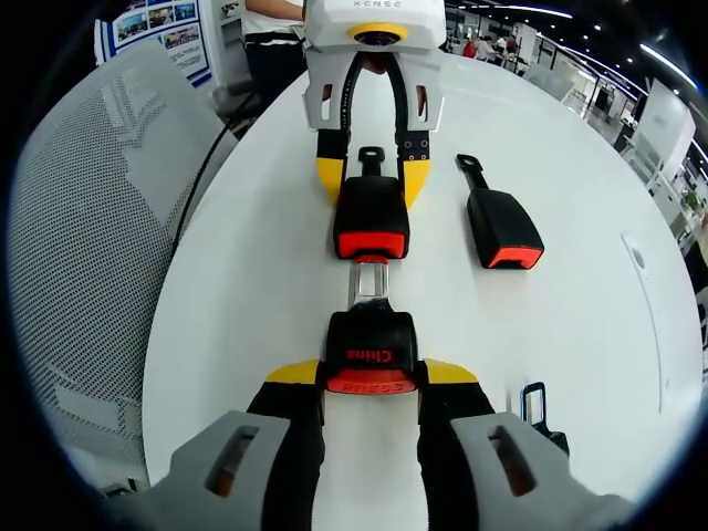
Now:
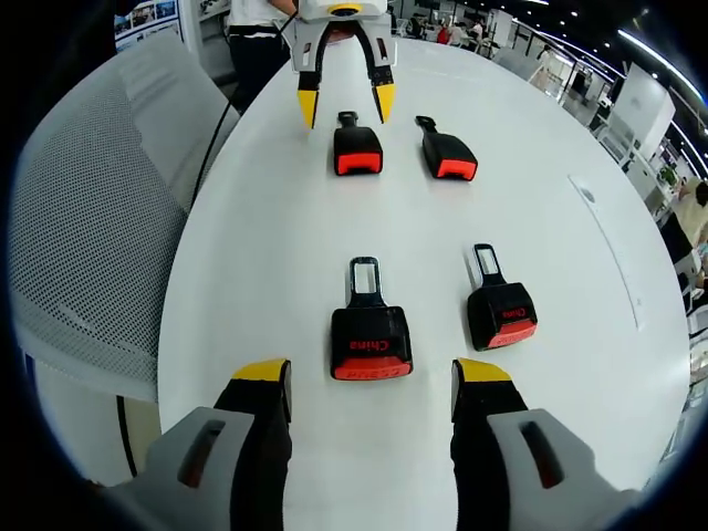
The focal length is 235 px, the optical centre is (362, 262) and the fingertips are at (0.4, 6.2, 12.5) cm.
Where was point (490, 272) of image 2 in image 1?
[534, 422]
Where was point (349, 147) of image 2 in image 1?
[364, 220]
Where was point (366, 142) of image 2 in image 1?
[389, 210]
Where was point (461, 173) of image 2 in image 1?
[520, 260]
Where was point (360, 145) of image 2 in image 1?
[379, 216]
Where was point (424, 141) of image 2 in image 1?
[470, 202]
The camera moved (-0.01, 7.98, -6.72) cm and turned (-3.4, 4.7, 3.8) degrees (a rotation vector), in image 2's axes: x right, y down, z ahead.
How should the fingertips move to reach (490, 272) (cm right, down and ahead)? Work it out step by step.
Match in image 1: (534, 422)
Lens distortion: too large to triangulate
Depth by eye ≈ 18.4 cm
Right of the camera ≈ 11.2 cm
Down from the camera ≈ 0.9 cm
Offset = (right, down, depth) − fingertips = (11.2, 0.9, 18.4) − (0.4, 6.2, 12.5) = (10.8, -5.3, 5.9) cm
Would closing now pinch that exact spot? no
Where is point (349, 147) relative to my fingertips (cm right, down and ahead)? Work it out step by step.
Match in image 1: (364, 220)
Lens distortion: too large to triangulate
Depth by eye ≈ 21.9 cm
Right of the camera ≈ -1.4 cm
Down from the camera ≈ -11.7 cm
Offset = (right, down, depth) − fingertips = (-1.4, -11.7, 21.9) − (0.4, 6.2, 12.5) = (-1.8, -17.9, 9.4) cm
Would closing now pinch that exact spot? no
